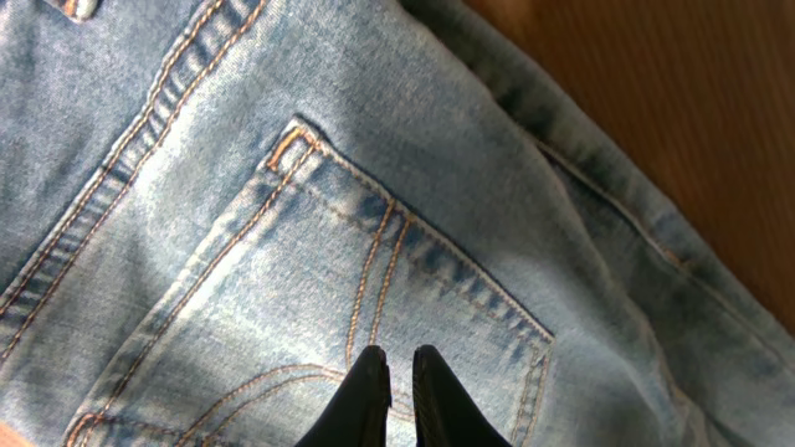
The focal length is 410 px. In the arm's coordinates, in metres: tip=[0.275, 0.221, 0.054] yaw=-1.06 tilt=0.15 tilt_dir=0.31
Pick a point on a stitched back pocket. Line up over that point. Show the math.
Stitched back pocket: pixel (321, 275)
Spot straight below the gripper: (395, 305)
Error right in the image: about -0.021 m
Error up in the image: about 0.011 m
Image right, in the arm's axes = (cos(yaw), sin(yaw)) = (cos(-1.06), sin(-1.06)) = (0.489, -0.872)
Image up, in the arm's axes = (-sin(yaw), cos(yaw)) = (0.872, 0.489)
Move = error right * image right + error up * image up = -0.021 * (0.489, -0.872) + 0.011 * (0.872, 0.489) = (-0.001, 0.024) m
Goal = tip + move = (0.275, 0.221) + (-0.001, 0.024) = (0.274, 0.245) m
Length of the move = sqrt((-0.001)^2 + 0.024^2) = 0.024 m
Lined up already (within 0.02 m)? 0.024 >= 0.02, so no
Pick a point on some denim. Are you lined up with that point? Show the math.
Denim: pixel (313, 181)
Spot straight below the gripper: (395, 305)
Error right in the image: about -0.021 m
Error up in the image: about 0.040 m
Image right, in the arm's axes = (cos(yaw), sin(yaw)) = (cos(-1.06), sin(-1.06)) = (0.489, -0.872)
Image up, in the arm's axes = (-sin(yaw), cos(yaw)) = (0.872, 0.489)
Move = error right * image right + error up * image up = -0.021 * (0.489, -0.872) + 0.040 * (0.872, 0.489) = (0.025, 0.038) m
Goal = tip + move = (0.275, 0.221) + (0.025, 0.038) = (0.300, 0.259) m
Length of the move = sqrt(0.025^2 + 0.038^2) = 0.045 m
Lined up (within 0.02 m)? 0.045 >= 0.02, so no
